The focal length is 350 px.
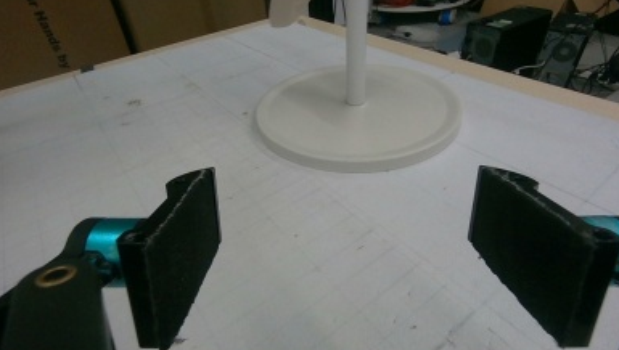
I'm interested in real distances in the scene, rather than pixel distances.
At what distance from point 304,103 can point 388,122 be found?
9.4 cm

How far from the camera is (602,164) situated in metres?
0.27

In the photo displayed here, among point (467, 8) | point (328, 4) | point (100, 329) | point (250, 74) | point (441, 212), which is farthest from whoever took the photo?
point (467, 8)

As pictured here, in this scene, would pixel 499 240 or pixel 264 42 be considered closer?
pixel 499 240

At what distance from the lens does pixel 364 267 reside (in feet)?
0.70

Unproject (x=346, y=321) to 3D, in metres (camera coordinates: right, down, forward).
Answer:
(0.020, 0.079, 0.186)

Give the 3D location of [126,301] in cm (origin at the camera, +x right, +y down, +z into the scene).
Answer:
(-10.9, 7.5, 20.7)

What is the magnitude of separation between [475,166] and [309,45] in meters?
0.36

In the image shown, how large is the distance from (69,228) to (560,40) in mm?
1907

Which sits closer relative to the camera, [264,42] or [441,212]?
[441,212]

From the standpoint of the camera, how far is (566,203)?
24.2 cm

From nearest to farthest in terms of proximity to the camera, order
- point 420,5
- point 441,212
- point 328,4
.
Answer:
point 441,212
point 328,4
point 420,5

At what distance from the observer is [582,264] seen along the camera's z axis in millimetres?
63

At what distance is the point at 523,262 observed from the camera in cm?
8.0

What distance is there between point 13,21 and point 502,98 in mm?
1751

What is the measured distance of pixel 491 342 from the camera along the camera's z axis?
172mm

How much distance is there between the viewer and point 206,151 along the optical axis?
33.1 cm

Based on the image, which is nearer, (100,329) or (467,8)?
(100,329)

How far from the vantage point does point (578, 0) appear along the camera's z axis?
6.655 ft

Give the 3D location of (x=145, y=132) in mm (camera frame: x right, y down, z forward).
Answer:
(-175, -46, 371)

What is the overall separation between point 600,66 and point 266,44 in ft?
6.64

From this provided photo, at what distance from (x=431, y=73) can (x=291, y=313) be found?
357 mm

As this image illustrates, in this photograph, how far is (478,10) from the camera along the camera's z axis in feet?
8.88
